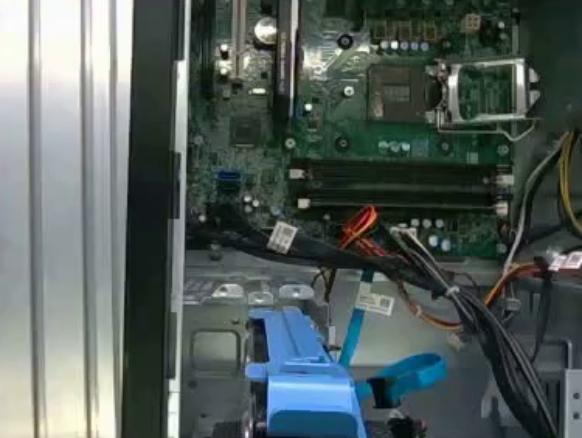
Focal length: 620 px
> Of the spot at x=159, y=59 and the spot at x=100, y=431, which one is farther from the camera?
The spot at x=100, y=431
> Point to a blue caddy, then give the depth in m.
x=308, y=417, 0.116 metres
